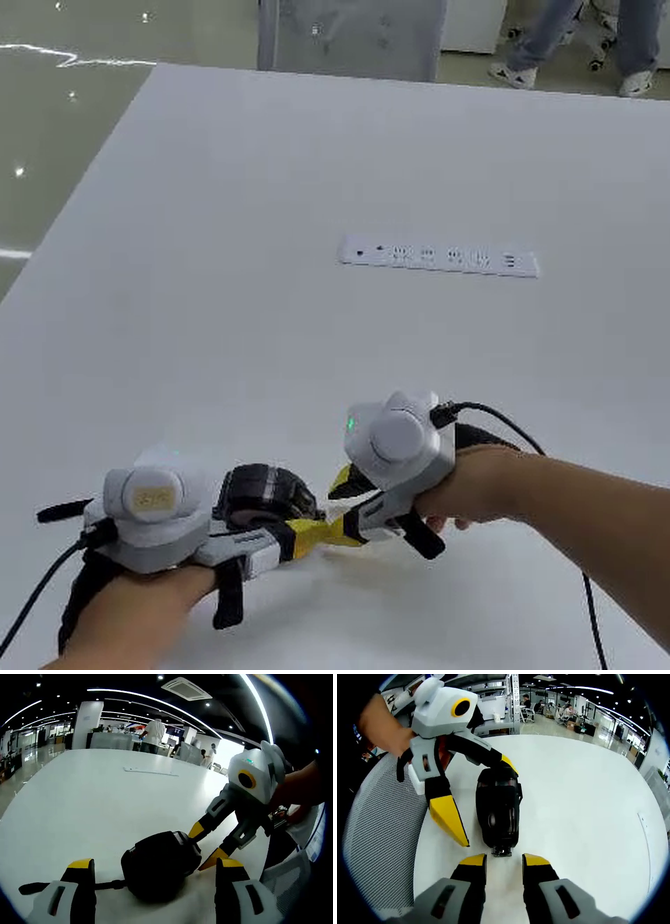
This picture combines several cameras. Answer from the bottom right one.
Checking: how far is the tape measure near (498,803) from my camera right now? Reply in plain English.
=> 11.1 cm.
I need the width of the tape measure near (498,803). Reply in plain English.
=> Around 4.7 cm across.
